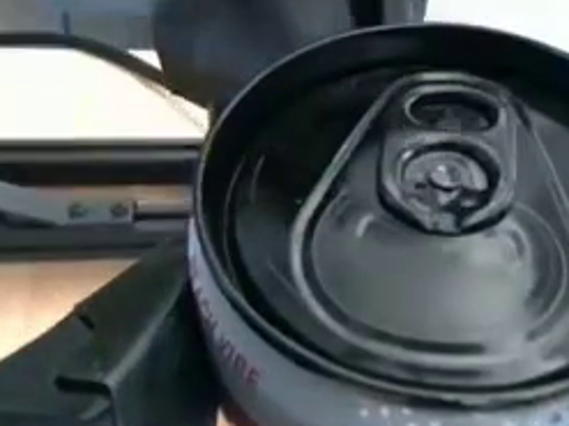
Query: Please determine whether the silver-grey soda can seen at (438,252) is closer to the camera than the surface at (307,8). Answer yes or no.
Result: yes
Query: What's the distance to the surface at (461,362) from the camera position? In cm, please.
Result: 7.2 cm
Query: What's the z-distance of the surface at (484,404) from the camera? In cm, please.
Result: 7.0 cm
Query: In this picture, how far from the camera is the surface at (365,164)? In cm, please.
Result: 8.6 cm
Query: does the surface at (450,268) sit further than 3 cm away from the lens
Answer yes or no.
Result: yes
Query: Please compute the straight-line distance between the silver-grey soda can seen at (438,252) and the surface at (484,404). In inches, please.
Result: 0.7 in
